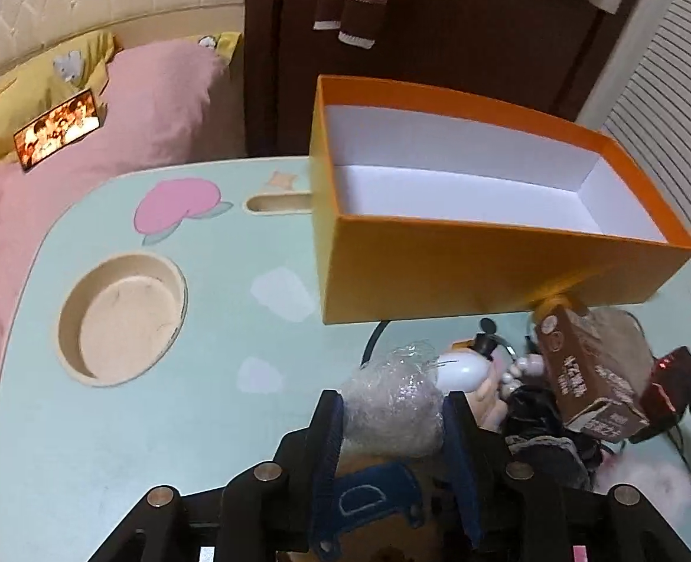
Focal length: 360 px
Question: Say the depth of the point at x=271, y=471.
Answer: about 7.8cm

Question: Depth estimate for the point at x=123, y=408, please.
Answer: about 13.3cm

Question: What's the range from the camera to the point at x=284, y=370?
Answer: about 15.4cm

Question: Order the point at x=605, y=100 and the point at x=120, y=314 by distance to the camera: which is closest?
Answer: the point at x=120, y=314

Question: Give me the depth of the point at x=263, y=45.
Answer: about 63.2cm

